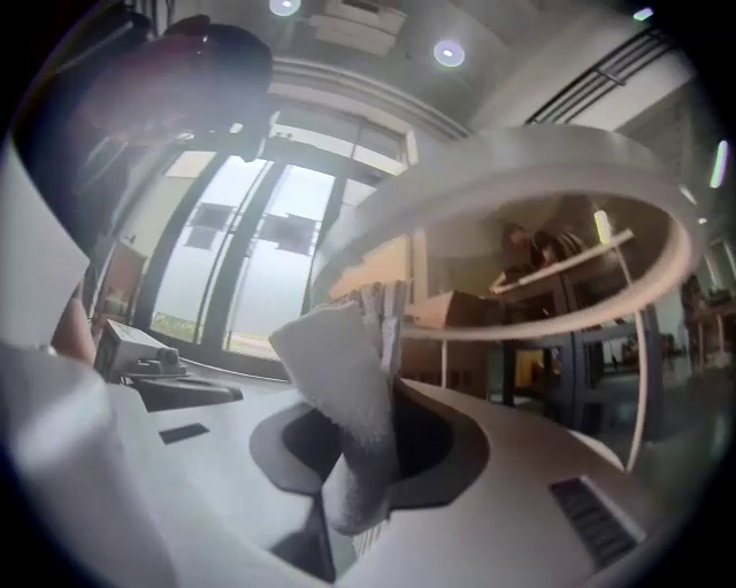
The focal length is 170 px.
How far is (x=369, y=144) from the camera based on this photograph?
2.468 m

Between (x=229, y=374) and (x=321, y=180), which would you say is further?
(x=321, y=180)

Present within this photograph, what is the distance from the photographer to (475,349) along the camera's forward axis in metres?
0.747

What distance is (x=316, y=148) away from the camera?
74.78 inches

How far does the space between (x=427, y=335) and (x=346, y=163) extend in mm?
2501

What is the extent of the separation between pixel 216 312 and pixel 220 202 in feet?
3.774

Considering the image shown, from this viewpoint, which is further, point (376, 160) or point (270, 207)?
point (376, 160)

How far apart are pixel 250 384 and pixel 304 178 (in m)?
2.137

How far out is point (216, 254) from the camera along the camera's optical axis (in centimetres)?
122.0

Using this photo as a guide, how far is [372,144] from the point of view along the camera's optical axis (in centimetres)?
249.7

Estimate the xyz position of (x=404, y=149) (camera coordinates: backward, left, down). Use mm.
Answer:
(-2749, -616, -2824)

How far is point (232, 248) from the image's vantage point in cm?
128.3

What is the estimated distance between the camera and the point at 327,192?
182.3 cm

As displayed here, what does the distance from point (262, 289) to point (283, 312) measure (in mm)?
272

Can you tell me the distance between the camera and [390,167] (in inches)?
96.94

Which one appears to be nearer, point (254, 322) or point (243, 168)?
point (254, 322)

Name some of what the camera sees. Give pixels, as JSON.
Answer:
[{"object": "cloth", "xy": [343, 395]}]

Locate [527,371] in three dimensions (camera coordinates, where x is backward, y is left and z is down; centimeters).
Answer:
(-171.3, -202.4, 99.4)
